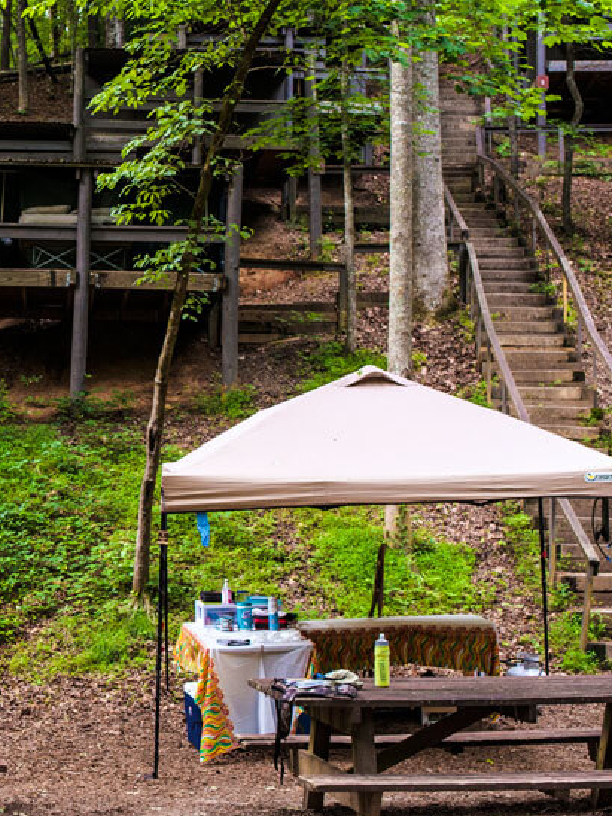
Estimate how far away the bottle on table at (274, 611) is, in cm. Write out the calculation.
Edge pixels: (272, 595), (273, 631)
Actual size ≈ 25.7 cm
Size in the image = √((273 − 272)² + (631 − 595)²) = 36 px
Focal length ≈ 1020 px
Distance from the camera = focal length × actual size / size in the image = 1020 × 25.7 / 36 = 728.2 cm
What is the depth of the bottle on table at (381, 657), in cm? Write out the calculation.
Edge pixels: (381, 632), (381, 687)
Actual size ≈ 29.0 cm
Size in the image = 687 − 632 = 55 px
Distance from the camera = focal length × actual size / size in the image = 1020 × 29.0 / 55 = 537.8 cm
